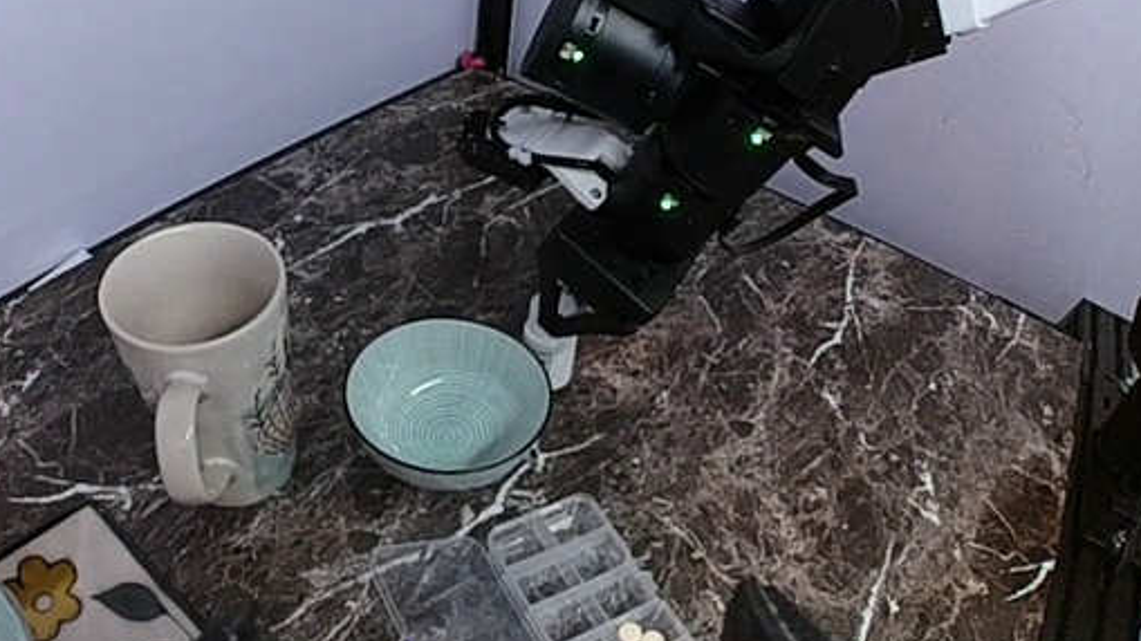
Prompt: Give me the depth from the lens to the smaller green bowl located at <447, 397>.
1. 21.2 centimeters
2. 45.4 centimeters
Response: 2.

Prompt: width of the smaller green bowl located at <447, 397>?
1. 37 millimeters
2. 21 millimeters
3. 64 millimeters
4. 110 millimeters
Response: 4.

